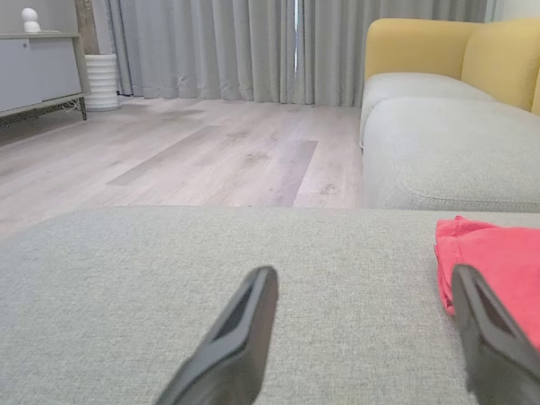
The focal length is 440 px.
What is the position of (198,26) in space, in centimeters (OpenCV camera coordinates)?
(-53.5, -137.6, 373.9)

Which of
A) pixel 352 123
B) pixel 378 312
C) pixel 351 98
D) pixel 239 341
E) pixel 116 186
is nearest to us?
pixel 239 341

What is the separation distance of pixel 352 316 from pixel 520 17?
9.412 feet

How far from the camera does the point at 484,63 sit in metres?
2.10

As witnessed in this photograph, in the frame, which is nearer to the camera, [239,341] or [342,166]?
[239,341]

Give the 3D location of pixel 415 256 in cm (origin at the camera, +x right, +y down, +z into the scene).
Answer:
(12.1, 4.5, 34.9)

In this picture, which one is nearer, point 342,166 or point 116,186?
point 116,186

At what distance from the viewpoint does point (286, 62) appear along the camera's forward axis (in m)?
3.69

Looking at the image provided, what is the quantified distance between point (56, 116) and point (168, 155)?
1351mm

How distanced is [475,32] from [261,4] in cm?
177.3

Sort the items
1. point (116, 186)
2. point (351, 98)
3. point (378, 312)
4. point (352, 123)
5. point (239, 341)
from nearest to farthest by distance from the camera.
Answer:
point (239, 341)
point (378, 312)
point (116, 186)
point (352, 123)
point (351, 98)

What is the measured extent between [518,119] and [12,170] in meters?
1.92

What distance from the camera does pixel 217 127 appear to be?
2783mm

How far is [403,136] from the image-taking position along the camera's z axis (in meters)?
0.96

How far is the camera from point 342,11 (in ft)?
11.38

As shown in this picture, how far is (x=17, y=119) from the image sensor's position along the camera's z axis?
297.5cm

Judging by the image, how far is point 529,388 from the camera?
0.06m

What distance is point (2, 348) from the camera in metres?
0.29

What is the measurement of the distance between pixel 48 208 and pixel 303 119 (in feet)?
5.97

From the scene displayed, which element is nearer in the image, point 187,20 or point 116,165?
point 116,165

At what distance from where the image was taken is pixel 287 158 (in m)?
2.10

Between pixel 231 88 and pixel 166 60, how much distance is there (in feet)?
1.81

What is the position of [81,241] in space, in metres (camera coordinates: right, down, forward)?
(-0.168, 0.037, 0.438)
